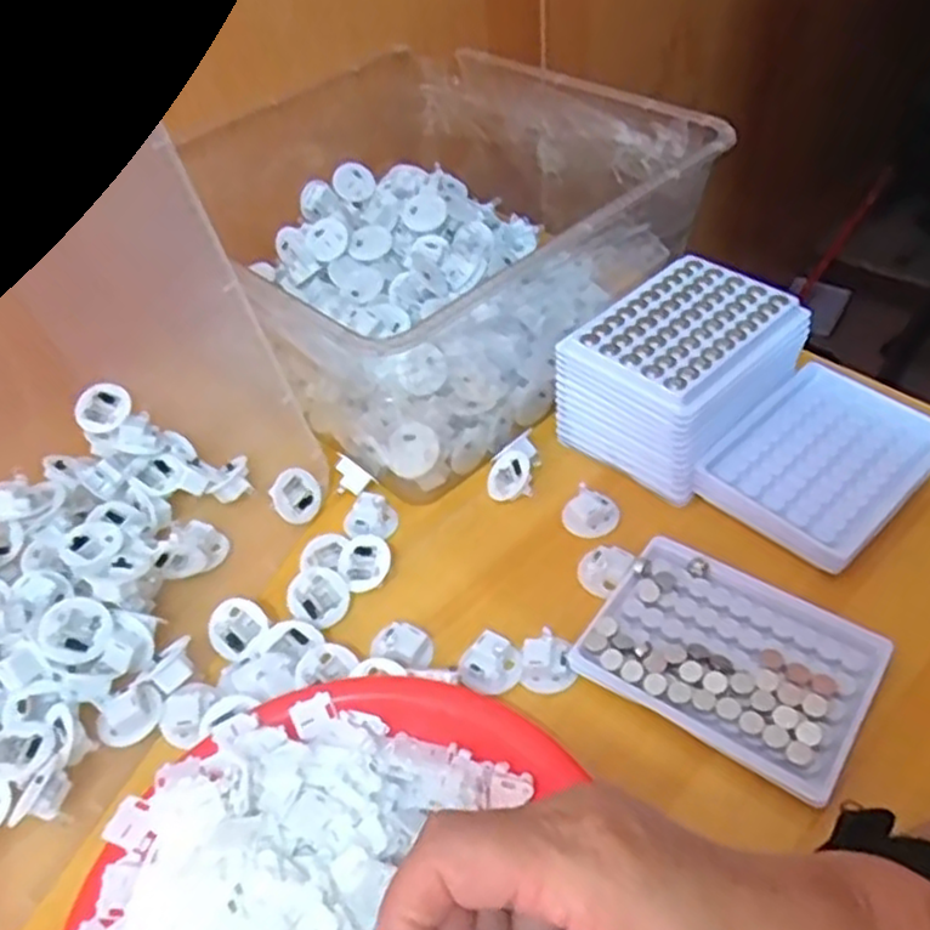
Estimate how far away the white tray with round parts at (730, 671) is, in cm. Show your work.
Endpoints: (603, 604), (859, 733)
True span ≈ 14.2 cm
Apparent span = √((859 − 603)² + (733 − 604)²) = 287 px
Focal length ≈ 830 px
Distance from the camera = focal length × true span / apparent span = 830 × 14.2 / 287 = 41.1 cm
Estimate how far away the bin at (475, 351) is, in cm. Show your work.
Endpoints: (274, 355), (732, 126)
True span ≈ 35.5 cm
Apparent span = √((732 − 274)² + (355 − 126)²) = 512 px
Distance from the camera = focal length × true span / apparent span = 830 × 35.5 / 512 = 57.5 cm
